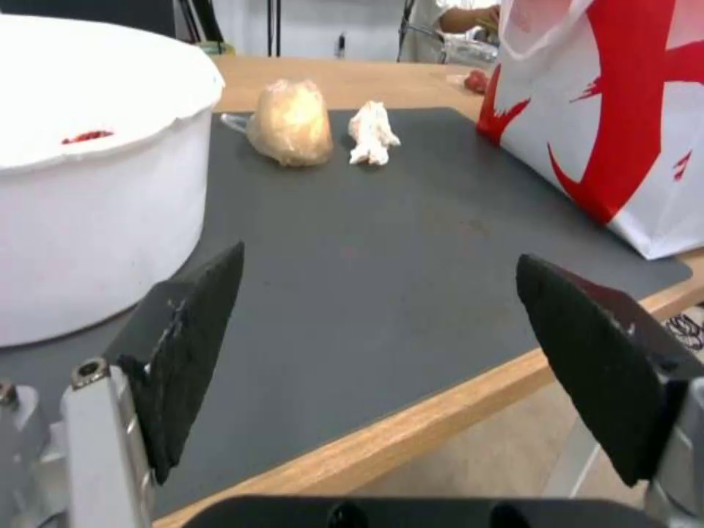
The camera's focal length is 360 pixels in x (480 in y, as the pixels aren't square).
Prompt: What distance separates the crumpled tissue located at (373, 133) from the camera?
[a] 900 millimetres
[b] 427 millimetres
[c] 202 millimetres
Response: b

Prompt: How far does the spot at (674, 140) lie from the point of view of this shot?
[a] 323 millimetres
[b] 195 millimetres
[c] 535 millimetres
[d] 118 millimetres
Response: a

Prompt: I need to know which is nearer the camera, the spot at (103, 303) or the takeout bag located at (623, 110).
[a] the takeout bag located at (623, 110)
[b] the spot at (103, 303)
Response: b

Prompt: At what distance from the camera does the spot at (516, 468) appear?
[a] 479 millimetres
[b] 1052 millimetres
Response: b

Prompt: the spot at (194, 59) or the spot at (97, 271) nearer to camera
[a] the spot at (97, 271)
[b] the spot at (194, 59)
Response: a

